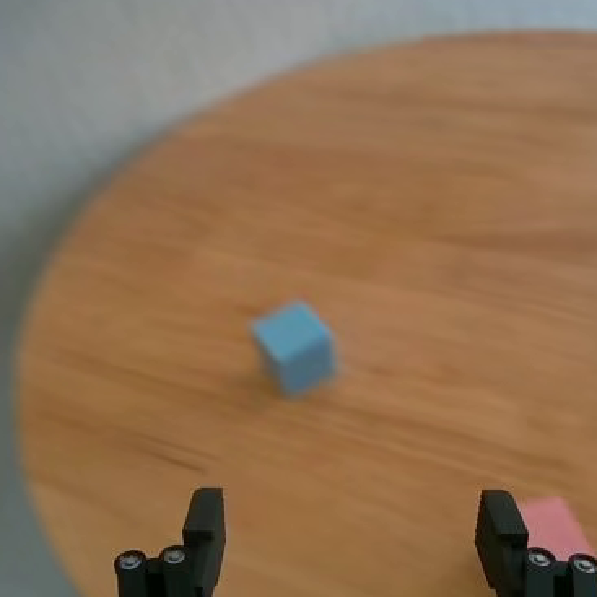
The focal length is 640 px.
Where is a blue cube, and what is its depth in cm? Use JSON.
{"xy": [291, 347], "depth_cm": 30.7}
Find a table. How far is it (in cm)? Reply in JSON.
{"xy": [579, 241], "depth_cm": 37.6}
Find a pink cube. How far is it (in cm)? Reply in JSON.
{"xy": [549, 531], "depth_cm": 22.9}
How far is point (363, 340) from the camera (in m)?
0.346
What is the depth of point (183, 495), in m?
0.295
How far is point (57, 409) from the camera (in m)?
0.342
